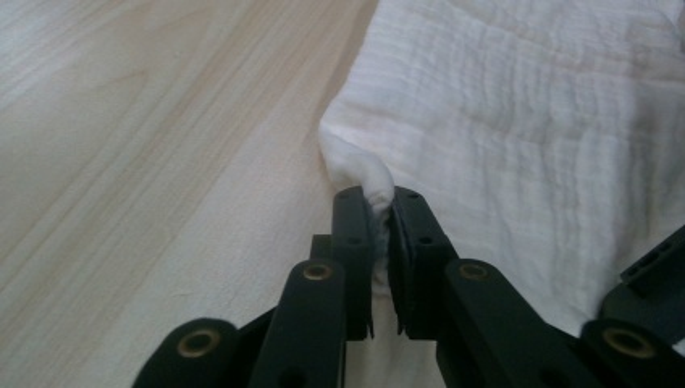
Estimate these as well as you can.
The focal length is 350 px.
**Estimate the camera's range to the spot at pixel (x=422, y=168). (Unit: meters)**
Around 0.106 m.

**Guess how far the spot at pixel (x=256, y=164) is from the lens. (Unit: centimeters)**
Around 12.1 cm.

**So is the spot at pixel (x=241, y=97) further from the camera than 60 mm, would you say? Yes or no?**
Yes.

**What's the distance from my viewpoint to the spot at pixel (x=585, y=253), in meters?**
Around 0.100 m.

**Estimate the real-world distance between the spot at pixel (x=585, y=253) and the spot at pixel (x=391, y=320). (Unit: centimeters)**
Around 5.9 cm.

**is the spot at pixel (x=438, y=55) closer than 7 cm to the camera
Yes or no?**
No.

